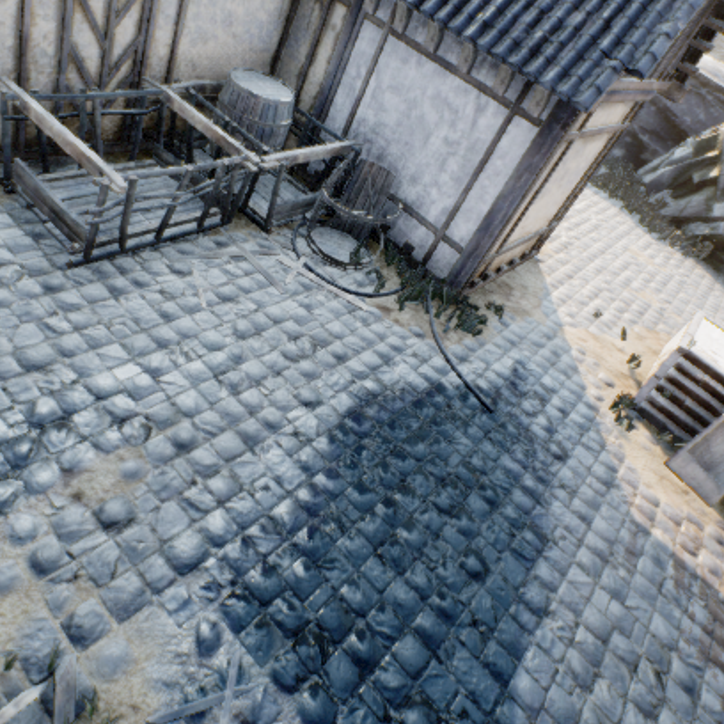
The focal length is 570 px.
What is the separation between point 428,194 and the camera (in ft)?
24.0

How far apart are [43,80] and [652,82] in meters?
7.57

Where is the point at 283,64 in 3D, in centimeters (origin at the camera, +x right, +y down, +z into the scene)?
(-117, -439, 788)

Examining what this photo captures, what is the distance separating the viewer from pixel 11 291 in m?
4.79

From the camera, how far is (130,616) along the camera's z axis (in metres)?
3.58

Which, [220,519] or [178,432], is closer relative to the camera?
[220,519]

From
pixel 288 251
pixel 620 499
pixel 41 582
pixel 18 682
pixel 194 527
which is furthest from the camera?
pixel 288 251

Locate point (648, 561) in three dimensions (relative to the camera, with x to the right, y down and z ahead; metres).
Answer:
(2.71, 1.85, 5.77)

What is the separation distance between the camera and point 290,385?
17.7ft

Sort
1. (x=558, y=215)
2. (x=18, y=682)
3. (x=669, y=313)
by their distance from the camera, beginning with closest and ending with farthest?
(x=18, y=682), (x=558, y=215), (x=669, y=313)

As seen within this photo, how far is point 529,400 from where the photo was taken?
6799mm

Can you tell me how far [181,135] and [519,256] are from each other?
5369 millimetres

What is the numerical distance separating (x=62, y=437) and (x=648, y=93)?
8.23 m

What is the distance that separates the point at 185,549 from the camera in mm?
3987

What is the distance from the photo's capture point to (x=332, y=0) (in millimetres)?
7059

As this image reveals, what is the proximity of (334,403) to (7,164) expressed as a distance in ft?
13.4

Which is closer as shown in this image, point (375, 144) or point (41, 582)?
point (41, 582)

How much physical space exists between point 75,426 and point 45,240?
2.25 metres

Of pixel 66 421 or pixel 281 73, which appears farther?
pixel 281 73

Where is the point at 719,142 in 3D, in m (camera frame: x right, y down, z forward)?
(8.97, -5.58, 14.18)

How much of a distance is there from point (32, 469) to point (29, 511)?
31 centimetres

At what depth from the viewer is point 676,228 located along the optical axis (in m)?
14.1

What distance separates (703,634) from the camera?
5427 millimetres
